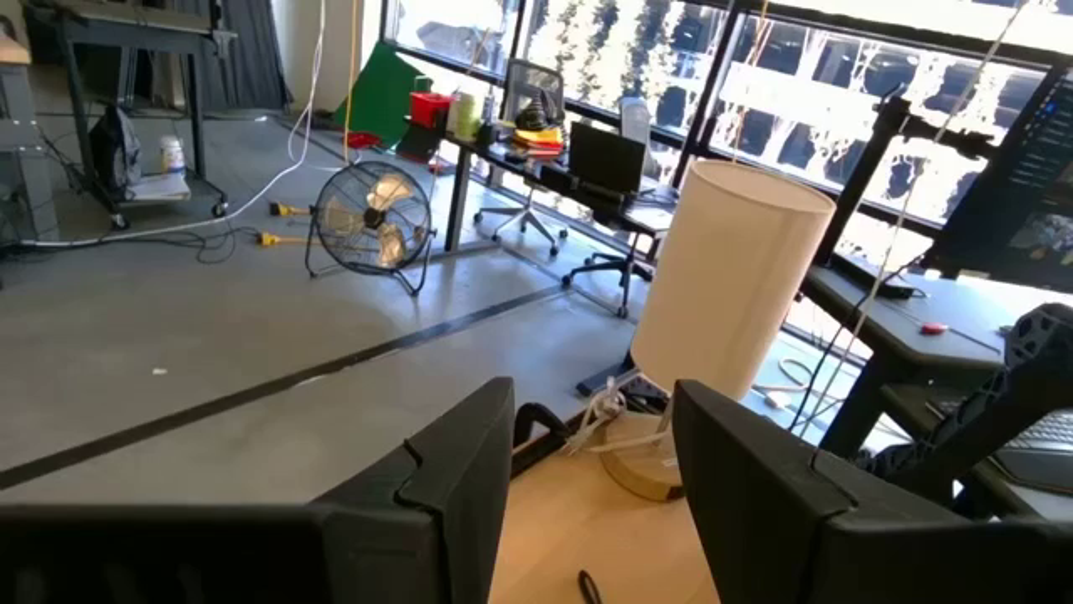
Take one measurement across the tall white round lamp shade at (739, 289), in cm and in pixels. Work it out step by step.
Real size ~ 15.1 cm
Endpoints: (657, 260), (789, 308)
Size in the image = sqrt((789 - 657)**2 + (308 - 260)**2) = 140 px
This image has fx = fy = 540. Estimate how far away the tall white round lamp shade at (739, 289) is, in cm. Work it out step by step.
Depth = focal length * real size / size in the image = 540 * 15.1 / 140 = 58.2 cm
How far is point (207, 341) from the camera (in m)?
2.083
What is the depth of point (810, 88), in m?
3.007
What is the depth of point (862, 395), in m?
1.067
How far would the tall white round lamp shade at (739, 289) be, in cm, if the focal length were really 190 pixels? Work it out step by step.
Depth = focal length * real size / size in the image = 190 * 15.1 / 140 = 20.5 cm
